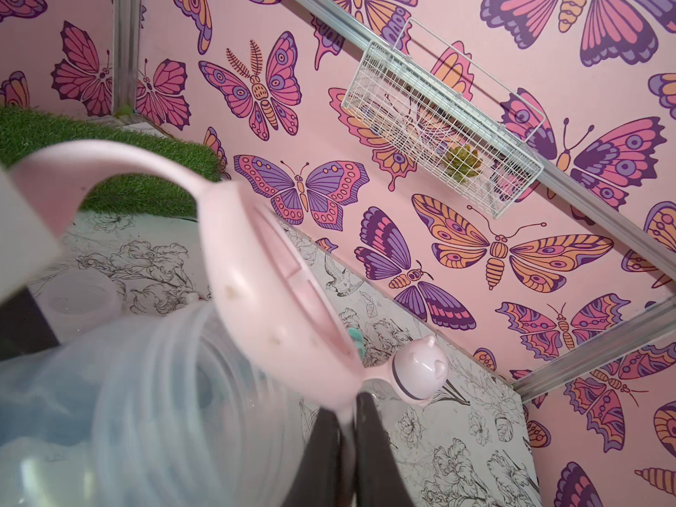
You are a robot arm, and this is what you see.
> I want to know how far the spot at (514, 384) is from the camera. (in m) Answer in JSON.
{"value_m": 0.743}
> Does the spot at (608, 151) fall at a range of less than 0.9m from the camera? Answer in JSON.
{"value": true}
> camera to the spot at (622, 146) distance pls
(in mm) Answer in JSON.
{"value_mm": 459}
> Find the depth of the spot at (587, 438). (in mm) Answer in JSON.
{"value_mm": 556}
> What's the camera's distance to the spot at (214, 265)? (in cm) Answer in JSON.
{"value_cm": 6.5}
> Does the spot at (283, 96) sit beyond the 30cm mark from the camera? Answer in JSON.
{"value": true}
